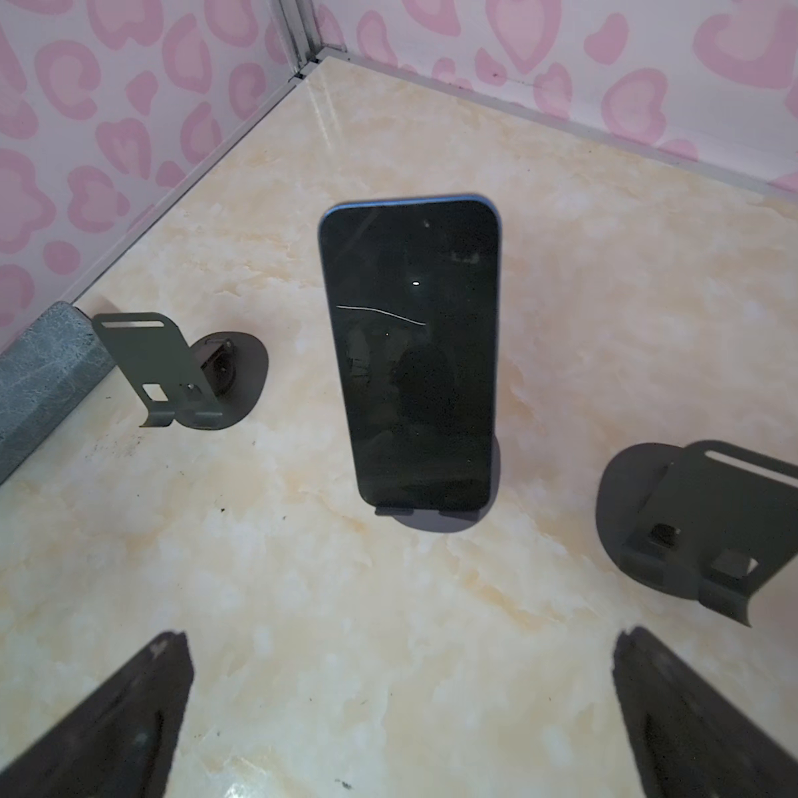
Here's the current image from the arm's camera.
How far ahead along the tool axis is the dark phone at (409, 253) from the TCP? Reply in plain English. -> The approach-axis offset between the TCP and the dark phone at (409, 253) is 116 millimetres.
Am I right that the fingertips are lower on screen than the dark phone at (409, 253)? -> Yes.
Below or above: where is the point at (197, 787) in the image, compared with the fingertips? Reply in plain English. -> The point at (197, 787) appears below the fingertips in the image.
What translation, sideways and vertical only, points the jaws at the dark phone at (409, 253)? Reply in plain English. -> The lateral and vertical move bringing the gripper in line with the dark phone at (409, 253) is 6 millimetres to the right and 57 millimetres up.
